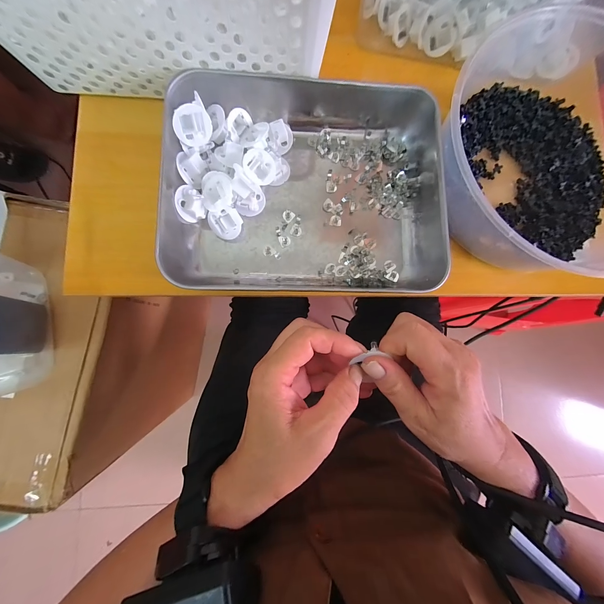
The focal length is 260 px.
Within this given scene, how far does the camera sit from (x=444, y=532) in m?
0.17

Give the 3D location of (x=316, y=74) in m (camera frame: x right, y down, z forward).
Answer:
(0.013, -0.209, 0.234)

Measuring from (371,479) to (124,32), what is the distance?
1.374ft

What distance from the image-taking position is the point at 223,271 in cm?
25.6

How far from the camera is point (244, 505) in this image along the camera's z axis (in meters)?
0.16

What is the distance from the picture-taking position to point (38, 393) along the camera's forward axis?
28.4 cm

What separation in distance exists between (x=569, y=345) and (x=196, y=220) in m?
1.29

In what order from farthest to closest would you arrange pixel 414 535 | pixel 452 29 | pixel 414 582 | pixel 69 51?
pixel 452 29 → pixel 69 51 → pixel 414 535 → pixel 414 582

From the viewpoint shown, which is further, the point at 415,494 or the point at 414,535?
the point at 415,494

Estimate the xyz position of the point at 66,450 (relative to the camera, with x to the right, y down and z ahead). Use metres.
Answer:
(-0.257, 0.162, 0.279)

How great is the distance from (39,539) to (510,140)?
1199 millimetres

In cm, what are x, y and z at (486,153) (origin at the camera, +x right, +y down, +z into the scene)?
(20.9, -16.8, 28.9)

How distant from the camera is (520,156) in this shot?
0.29 metres

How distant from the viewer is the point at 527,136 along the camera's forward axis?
288 mm

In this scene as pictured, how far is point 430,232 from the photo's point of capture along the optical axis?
248mm

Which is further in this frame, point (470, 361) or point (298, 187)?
point (298, 187)

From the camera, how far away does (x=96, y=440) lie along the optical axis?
0.32 meters

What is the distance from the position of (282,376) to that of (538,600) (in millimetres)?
195

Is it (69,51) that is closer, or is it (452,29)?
(69,51)

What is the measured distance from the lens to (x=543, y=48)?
288 millimetres

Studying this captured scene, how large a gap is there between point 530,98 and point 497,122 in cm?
4.3

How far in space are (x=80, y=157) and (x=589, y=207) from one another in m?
0.54

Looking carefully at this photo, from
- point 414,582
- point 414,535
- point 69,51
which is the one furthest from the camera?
point 69,51
